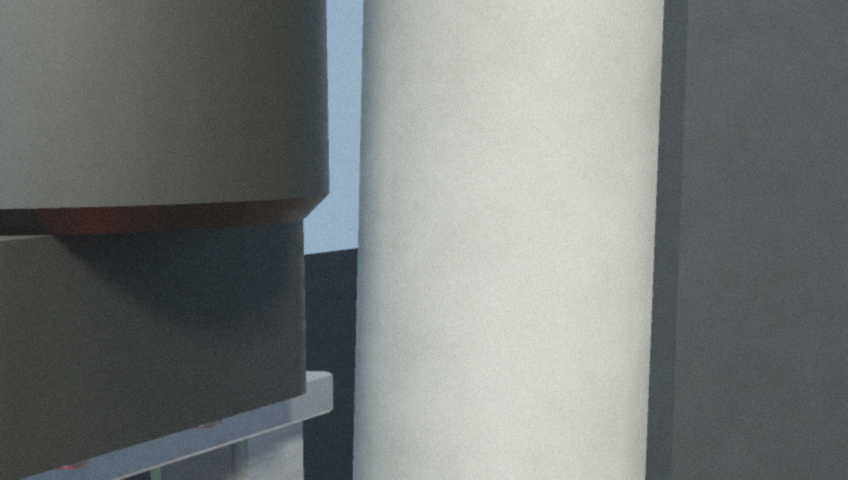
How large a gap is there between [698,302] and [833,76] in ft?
0.877

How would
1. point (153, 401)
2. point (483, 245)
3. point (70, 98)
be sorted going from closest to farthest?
point (70, 98) < point (153, 401) < point (483, 245)

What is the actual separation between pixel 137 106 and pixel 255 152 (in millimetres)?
16

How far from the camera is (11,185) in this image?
23.6 centimetres

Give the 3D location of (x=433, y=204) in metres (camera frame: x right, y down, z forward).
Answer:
(0.002, -0.009, 0.552)

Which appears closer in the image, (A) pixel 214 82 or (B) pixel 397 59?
(A) pixel 214 82

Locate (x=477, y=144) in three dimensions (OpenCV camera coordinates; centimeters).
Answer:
(1.3, -2.3, 54.7)

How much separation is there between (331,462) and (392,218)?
11.542 ft

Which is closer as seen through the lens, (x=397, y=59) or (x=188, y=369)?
(x=188, y=369)

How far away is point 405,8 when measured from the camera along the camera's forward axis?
553 millimetres

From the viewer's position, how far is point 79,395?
245 millimetres

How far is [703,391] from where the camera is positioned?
7.090ft

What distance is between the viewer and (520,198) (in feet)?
1.796

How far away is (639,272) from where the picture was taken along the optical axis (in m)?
0.570

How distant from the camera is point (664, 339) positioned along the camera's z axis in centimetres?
214.2

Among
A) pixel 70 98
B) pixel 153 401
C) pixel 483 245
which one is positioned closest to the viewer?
pixel 70 98

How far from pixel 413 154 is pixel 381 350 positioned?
5.2cm

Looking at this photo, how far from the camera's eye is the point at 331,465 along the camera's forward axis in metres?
4.034

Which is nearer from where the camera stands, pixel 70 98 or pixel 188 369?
pixel 70 98

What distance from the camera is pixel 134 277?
0.843 ft

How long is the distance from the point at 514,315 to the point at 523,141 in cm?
4.3

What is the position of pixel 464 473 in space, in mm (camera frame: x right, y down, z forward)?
(10, 58, 558)

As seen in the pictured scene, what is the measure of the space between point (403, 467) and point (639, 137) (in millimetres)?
102
